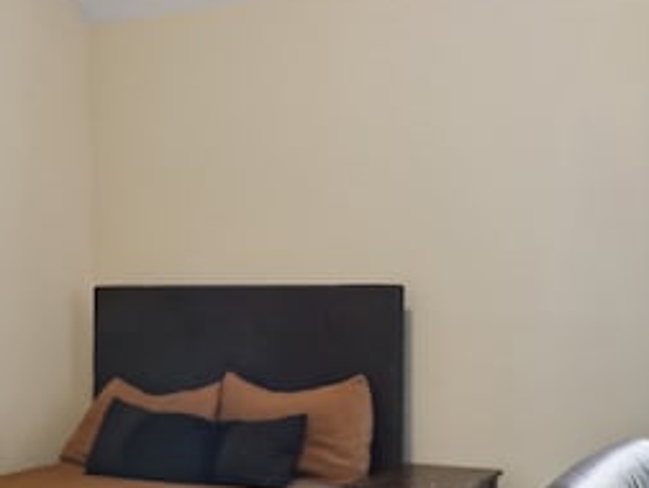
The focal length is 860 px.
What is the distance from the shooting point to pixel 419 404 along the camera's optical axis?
3.43 metres

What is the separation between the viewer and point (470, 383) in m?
3.31

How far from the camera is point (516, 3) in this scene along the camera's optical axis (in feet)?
10.7

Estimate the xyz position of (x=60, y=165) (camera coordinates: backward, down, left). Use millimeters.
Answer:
(-4300, -346, 1175)

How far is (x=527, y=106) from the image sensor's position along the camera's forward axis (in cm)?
323

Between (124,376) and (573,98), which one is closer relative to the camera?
(573,98)

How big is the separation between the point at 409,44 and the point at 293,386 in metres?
1.48

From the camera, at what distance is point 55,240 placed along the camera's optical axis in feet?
13.9

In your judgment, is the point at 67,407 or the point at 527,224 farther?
the point at 67,407

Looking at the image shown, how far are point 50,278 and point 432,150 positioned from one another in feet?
6.22

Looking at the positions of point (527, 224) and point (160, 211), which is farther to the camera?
point (160, 211)

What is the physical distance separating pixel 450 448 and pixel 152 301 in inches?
61.6

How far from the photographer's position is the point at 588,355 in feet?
9.97

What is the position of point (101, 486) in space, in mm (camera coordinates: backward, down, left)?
(-3368, 913, 809)

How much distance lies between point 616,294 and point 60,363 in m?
2.60

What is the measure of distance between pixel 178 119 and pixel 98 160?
0.51 metres

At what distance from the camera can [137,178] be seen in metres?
4.31

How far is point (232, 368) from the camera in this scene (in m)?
3.81

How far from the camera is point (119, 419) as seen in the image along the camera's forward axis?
3.64 metres

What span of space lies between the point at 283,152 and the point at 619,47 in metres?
1.52

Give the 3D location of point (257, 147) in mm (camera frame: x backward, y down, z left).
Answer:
(-3938, -415, 268)
